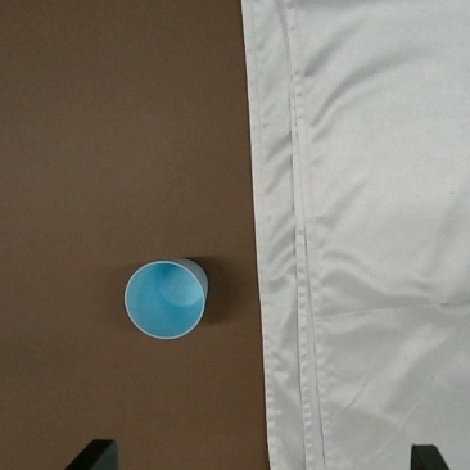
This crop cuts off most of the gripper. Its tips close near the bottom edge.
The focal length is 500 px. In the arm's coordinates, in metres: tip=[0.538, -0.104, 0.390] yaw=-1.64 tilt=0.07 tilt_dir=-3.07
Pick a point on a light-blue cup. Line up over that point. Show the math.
Light-blue cup: at (166, 293)
Spot straight below the gripper: (283, 278)
Offset right in the image ~ -0.131 m
Offset up in the image ~ -0.014 m
Image right, in the arm's axes = (cos(yaw), sin(yaw)) = (cos(-1.64), sin(-1.64)) = (-0.069, -0.998)
Image up, in the arm's axes = (-sin(yaw), cos(yaw)) = (0.998, -0.069)
Move = offset right * image right + offset up * image up = -0.131 * (-0.069, -0.998) + (-0.014) * (0.998, -0.069) = (-0.005, 0.132) m
Target = tip + move = (0.538, -0.104) + (-0.005, 0.132) = (0.533, 0.028) m
Length of the move = sqrt((-0.005)**2 + 0.132**2) = 0.132 m
Lined up to begin with (within 0.02 m)? 0.132 >= 0.02, so no
